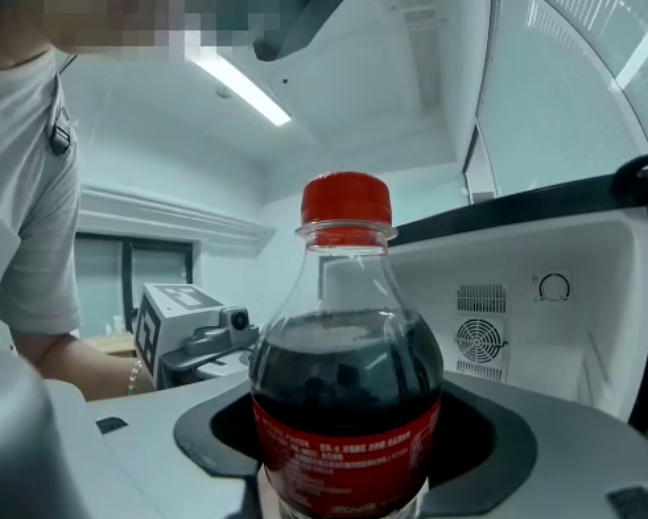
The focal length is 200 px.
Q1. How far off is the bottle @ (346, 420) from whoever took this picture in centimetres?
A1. 5.3

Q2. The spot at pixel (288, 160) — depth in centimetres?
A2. 309.1

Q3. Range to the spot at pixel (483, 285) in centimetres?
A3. 27.8

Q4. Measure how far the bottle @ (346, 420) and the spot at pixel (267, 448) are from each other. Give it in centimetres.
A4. 4.3

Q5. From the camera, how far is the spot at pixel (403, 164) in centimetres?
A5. 214.1

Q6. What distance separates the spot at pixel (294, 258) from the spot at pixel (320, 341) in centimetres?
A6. 280.5

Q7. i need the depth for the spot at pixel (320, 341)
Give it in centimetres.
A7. 6.5

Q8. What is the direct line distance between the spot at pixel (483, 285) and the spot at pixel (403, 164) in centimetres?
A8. 230.4

